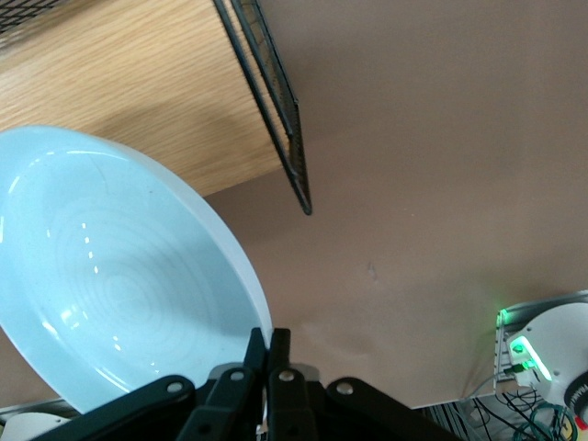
viewer distance to the spot at pixel (480, 130)	438 mm
camera range to the spot at pixel (213, 271)	160 mm
the spot at pixel (410, 55) depth from viewpoint	388 mm
the spot at pixel (293, 279) camera range	558 mm
the spot at pixel (35, 133)/the spot at pixel (440, 203) farther from lens	the spot at pixel (440, 203)
